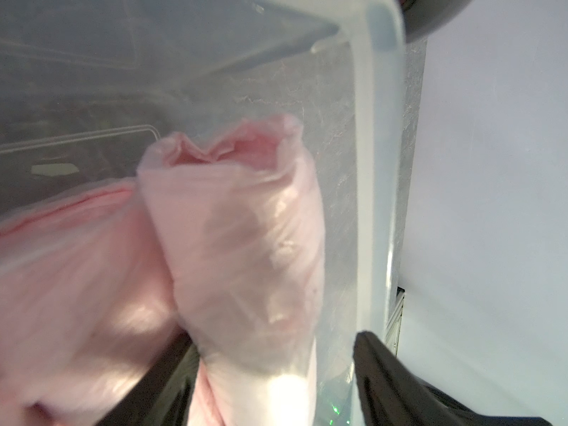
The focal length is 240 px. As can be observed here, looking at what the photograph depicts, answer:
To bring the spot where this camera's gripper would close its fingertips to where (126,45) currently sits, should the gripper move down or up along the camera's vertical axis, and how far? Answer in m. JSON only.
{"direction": "up", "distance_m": 0.110}

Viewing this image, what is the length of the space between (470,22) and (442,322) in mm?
540

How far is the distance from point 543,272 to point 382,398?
1.666ft

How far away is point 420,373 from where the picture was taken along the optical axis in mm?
691

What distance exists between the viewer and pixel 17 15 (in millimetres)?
67

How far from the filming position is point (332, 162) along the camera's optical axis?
0.221m

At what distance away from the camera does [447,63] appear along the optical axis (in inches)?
14.23

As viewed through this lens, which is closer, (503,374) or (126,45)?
(126,45)

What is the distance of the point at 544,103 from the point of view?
32.9cm

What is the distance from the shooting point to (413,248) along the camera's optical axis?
523mm

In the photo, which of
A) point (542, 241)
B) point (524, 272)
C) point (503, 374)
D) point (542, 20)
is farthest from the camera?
point (503, 374)

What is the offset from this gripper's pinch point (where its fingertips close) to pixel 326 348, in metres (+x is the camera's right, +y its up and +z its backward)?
(0.057, -0.110, -0.210)

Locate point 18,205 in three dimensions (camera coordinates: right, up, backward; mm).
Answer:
(-89, 2, -75)

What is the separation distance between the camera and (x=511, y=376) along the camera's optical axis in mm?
519

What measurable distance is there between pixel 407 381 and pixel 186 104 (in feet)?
0.425

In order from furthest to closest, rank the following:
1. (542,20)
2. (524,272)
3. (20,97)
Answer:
(524,272) > (542,20) > (20,97)

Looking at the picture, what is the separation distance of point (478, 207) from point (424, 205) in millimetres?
78

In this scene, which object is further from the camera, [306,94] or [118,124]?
[306,94]

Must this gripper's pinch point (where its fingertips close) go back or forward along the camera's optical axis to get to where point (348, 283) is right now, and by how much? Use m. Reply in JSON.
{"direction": "forward", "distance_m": 0.222}

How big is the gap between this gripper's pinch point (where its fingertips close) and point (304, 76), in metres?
0.158

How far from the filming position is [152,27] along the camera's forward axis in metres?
0.093

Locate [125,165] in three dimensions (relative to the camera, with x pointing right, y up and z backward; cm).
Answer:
(-6.7, 1.9, -9.6)

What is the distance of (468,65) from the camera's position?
0.351 meters

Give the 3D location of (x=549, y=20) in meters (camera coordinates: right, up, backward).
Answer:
(0.315, 0.216, -0.300)

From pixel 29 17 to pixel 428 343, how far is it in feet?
2.608

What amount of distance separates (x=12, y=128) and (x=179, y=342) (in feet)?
0.281

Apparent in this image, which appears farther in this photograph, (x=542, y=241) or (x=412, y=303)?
(x=412, y=303)
